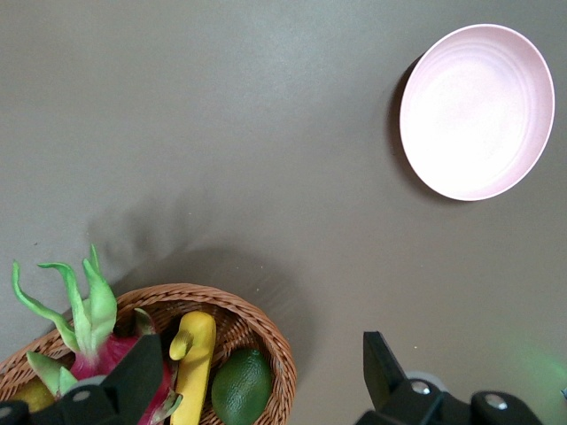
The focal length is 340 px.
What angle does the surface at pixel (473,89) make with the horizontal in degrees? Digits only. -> 0
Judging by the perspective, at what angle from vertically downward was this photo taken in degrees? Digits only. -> 14
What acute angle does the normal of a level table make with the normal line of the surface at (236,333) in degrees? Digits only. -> 2
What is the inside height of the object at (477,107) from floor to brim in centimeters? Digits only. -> 1.9
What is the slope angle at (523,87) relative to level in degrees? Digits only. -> 21
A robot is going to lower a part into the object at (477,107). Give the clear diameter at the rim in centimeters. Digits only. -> 18.7
